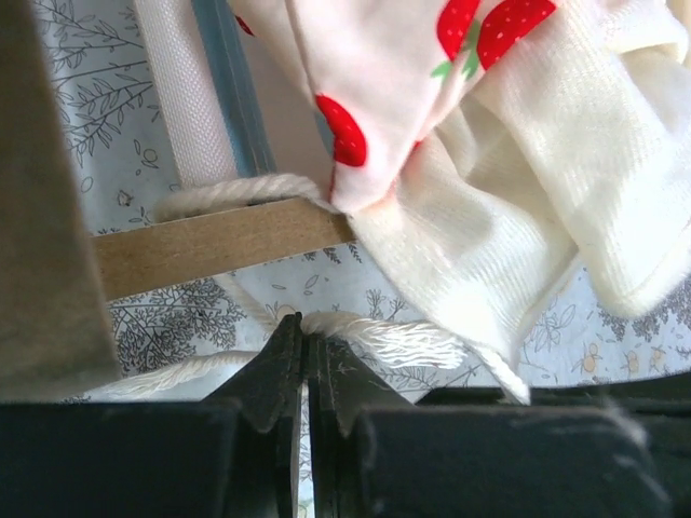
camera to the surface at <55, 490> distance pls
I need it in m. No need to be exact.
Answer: 0.03 m
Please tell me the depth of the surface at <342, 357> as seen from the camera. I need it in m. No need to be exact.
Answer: 0.10 m
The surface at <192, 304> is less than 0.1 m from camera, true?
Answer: No
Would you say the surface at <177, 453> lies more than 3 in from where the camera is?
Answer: No
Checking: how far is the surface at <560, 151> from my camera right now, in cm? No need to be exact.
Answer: 10 cm
